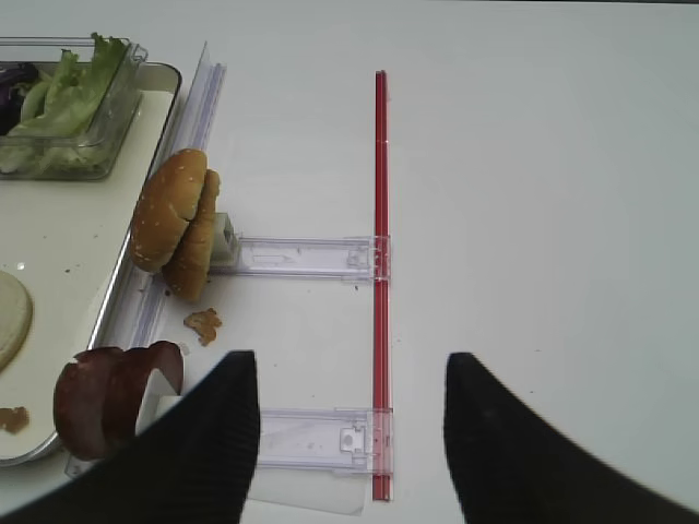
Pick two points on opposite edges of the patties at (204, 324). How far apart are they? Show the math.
True size ~ 1.9 cm
Endpoints: (195, 332), (216, 314)
Size in the image = sqrt((216 - 195)**2 + (332 - 314)**2) = 28 px
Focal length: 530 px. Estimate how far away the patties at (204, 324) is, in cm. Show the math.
Distance = focal length * true size / size in the image = 530 * 1.9 / 28 = 36.0 cm
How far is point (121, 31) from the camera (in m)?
0.572
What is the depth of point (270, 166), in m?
0.458
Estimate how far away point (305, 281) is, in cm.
39.1
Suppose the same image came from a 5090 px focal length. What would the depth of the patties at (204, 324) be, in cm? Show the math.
Distance = focal length * true size / size in the image = 5090 * 1.9 / 28 = 345.4 cm
